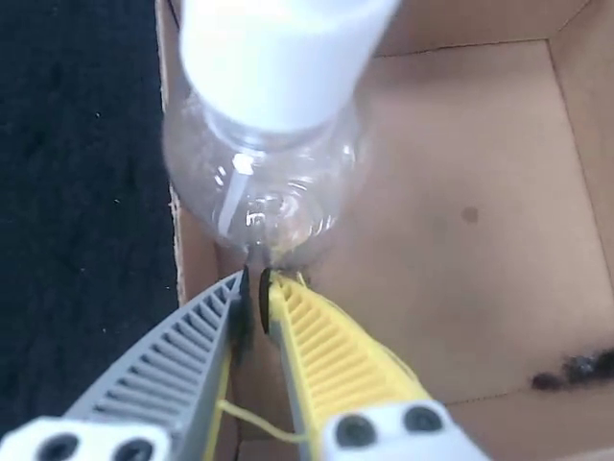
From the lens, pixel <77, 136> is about 182 millimeters away.
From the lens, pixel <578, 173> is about 184 millimeters away.
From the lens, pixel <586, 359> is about 167 millimeters away.
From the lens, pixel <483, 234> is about 177 millimeters away.
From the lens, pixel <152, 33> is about 194 millimeters away.
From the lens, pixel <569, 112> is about 188 millimeters away.
